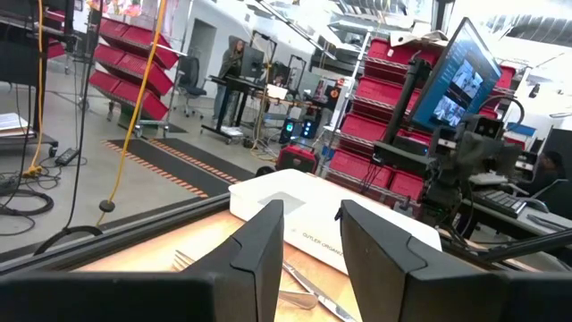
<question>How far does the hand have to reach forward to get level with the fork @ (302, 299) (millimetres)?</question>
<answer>191 mm or so.</answer>
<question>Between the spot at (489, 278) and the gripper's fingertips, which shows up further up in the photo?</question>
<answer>In the photo, the gripper's fingertips appear further up.</answer>
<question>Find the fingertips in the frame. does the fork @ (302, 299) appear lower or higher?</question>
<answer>In the frame, the fork @ (302, 299) appears lower than the fingertips.</answer>
